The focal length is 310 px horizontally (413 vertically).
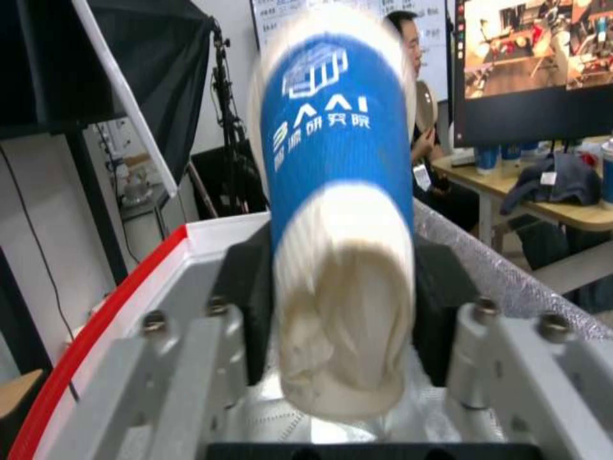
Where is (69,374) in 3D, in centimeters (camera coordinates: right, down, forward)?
(-14.5, 6.4, 18.9)

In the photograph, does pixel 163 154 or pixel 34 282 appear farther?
pixel 163 154

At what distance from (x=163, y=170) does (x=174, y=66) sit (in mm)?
265

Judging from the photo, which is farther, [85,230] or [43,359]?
[85,230]

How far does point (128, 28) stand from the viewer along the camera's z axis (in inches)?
37.31

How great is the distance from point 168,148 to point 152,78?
0.564ft

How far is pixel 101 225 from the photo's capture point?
1148 mm

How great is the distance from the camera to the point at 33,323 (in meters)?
0.739

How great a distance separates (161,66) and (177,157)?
0.226 metres

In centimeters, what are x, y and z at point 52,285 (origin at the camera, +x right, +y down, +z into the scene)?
(-71.2, 10.6, 86.1)

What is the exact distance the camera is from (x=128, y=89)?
0.940m

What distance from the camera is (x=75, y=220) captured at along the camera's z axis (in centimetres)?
100.3

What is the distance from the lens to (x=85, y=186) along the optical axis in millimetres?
1090

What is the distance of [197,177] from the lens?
2.445 metres

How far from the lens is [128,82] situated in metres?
0.972

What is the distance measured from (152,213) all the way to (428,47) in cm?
214.0

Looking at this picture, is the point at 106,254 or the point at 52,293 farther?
the point at 106,254

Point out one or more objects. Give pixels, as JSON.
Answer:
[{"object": "cup", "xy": [339, 160]}]
